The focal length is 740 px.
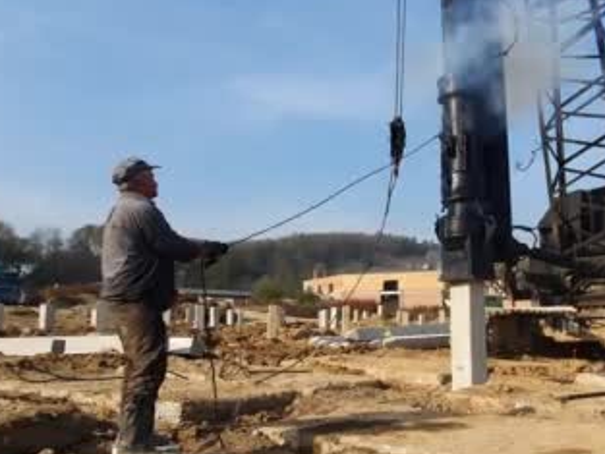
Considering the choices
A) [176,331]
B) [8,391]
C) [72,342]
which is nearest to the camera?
[8,391]

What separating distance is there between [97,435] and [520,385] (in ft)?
12.9

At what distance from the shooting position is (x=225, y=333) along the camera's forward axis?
1740 cm

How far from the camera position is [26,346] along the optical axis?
41.1ft

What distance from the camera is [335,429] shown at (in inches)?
195

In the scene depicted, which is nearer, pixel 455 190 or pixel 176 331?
pixel 455 190

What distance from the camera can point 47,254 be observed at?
57.3 metres

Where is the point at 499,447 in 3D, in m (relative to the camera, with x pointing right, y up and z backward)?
(1.12, -1.25, -4.10)

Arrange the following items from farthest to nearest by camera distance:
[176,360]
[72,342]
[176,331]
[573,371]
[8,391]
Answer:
[176,331] → [72,342] → [176,360] → [573,371] → [8,391]

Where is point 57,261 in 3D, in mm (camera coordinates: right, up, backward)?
(-16971, -2422, -54925)

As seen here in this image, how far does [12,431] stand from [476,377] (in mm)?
4038

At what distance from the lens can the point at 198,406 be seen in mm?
5864

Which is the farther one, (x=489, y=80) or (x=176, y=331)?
(x=176, y=331)

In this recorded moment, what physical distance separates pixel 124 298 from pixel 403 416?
235cm

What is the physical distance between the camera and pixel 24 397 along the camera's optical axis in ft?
22.4

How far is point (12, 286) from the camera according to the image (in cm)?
3036

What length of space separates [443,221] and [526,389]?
73.5 inches

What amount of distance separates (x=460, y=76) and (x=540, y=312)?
4820mm

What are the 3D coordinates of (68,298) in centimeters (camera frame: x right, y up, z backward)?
(-998, -309, -3387)

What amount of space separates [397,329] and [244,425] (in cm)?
1089

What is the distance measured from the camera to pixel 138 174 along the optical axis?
4.60 m

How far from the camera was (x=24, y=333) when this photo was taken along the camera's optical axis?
15947 mm

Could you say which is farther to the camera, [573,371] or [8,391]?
[573,371]
